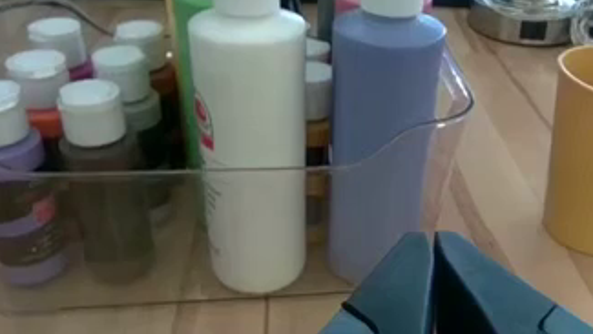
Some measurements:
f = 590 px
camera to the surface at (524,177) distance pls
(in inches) 16 in.
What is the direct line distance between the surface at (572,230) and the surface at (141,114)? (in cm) 25 cm.
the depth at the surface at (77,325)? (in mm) 302 mm.
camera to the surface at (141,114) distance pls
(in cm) 32 cm.
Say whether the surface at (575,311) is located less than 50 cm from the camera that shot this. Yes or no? Yes.
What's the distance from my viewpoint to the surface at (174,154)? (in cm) 35 cm.
